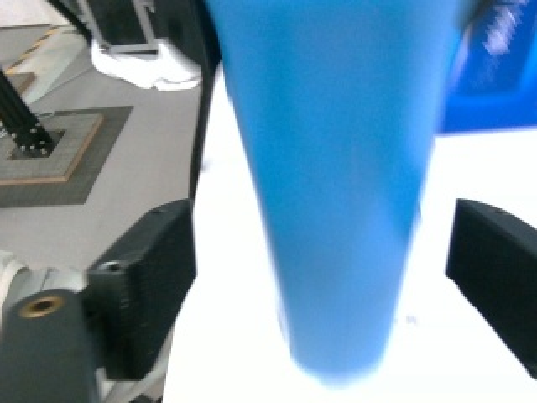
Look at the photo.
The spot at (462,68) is 3.0 inches above the table.
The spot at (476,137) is 0.0 inches above the table.
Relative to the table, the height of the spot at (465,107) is 1.4 inches.
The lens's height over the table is 9.4 inches.
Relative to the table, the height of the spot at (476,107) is 1.4 inches.
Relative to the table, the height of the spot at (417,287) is 0.0 inches.
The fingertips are 5.9 inches off the table.
